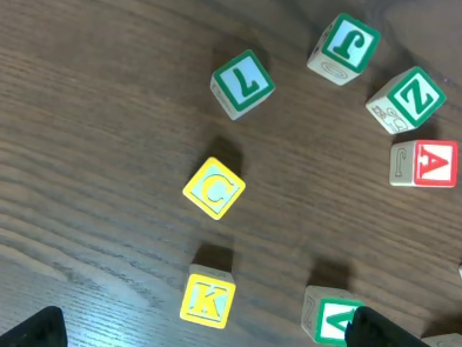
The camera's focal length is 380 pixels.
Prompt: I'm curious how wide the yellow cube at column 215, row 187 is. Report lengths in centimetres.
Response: Something like 2.9 centimetres.

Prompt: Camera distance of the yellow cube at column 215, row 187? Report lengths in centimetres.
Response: 24.1 centimetres.

